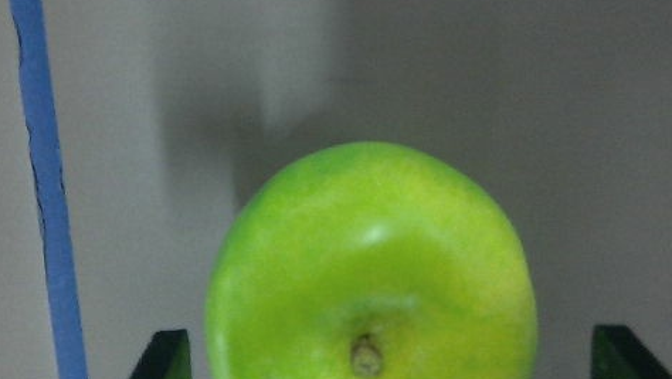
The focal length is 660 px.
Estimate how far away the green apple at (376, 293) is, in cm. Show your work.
Actual span ≈ 7.2 cm
Endpoints: (207, 293), (532, 293)
Span in pixels = 532 - 207 = 325 px
Distance = focal length * actual span / span in pixels = 660 * 7.2 / 325 = 14.6 cm
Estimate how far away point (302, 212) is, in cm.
14.0
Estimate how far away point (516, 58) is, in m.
0.195
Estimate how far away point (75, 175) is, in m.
0.204
